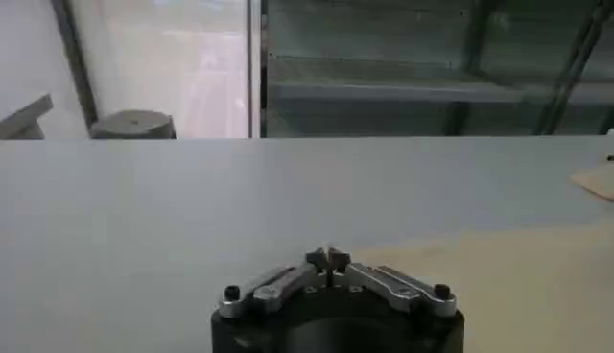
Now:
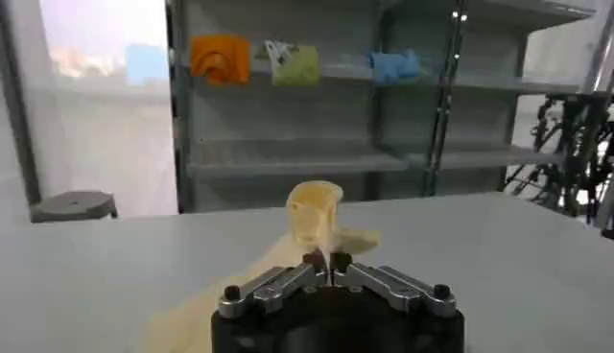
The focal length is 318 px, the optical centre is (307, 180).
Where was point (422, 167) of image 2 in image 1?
[544, 99]
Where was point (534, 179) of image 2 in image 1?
out of view
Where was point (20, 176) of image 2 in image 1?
[75, 92]
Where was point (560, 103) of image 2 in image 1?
out of view
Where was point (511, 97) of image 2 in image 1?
out of view
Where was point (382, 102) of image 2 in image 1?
[488, 15]
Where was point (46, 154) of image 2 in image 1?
[99, 67]
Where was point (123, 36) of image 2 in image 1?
out of view
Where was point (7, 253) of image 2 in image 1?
[117, 180]
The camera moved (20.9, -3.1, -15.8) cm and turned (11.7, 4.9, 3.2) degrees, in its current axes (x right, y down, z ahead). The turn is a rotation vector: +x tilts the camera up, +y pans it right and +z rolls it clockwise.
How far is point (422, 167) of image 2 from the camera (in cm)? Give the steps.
In image 1: (544, 99)
Lens distortion: small
With the camera's turn undone = (544, 99) rotated by (-11.7, -4.9, -3.2) degrees = (495, 157)
Disparity in x = 495 - 422 = 73 px
Pixels from centre = 495 - 307 = 188 px
Depth = (focal length · move right - pixels from centre · move ahead) / disparity = (318 · 20.9 - 188 · (-15.8)) / 73 = (6646.2 - (-2970.4)) / 73 = 9616.6 / 73 = 131.7 cm
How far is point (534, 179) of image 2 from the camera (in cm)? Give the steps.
In image 1: out of view, so can't triangulate
Depth ≈ 209.1 cm
